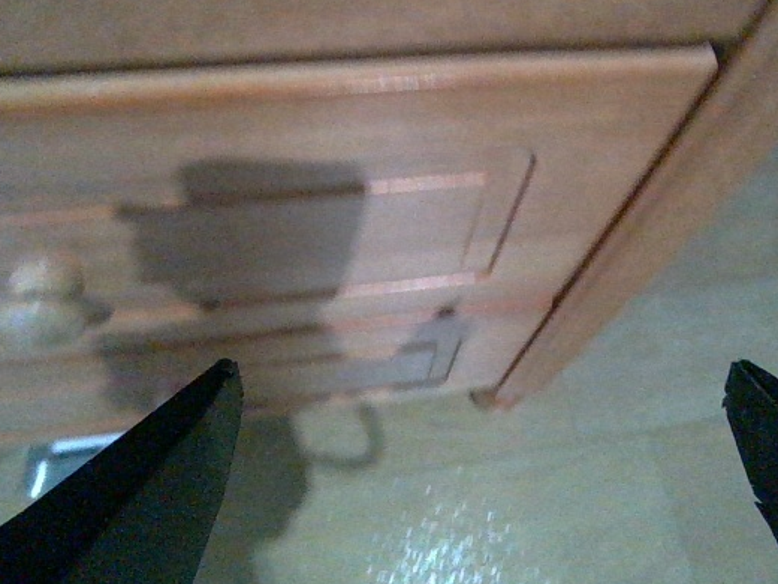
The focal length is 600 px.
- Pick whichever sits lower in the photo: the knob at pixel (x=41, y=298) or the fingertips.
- the fingertips
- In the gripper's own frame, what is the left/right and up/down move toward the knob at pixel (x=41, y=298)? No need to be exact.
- 13 centimetres left, then 4 centimetres down
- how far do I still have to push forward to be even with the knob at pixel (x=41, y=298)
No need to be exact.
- about 8 centimetres
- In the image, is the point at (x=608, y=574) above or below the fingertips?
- below
